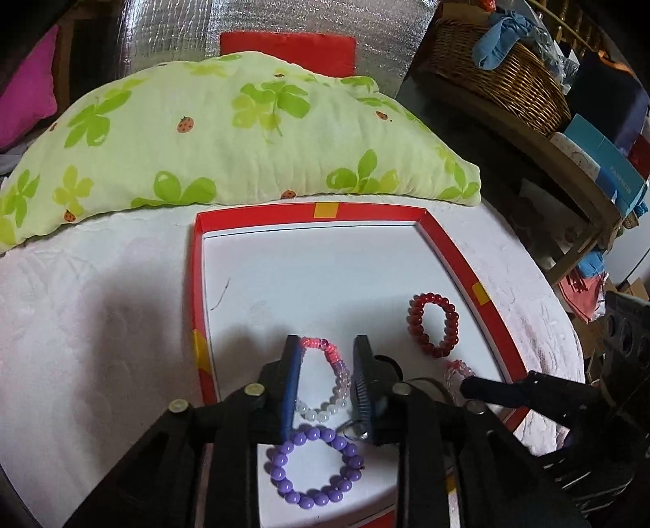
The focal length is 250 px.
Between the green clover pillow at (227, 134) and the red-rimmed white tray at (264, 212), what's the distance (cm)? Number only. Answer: 10.1
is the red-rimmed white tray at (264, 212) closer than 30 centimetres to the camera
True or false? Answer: True.
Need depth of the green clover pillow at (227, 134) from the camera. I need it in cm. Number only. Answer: 21.5
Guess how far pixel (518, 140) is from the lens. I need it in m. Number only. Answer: 0.408
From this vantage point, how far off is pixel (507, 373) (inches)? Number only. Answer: 7.7
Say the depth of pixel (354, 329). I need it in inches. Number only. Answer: 7.5
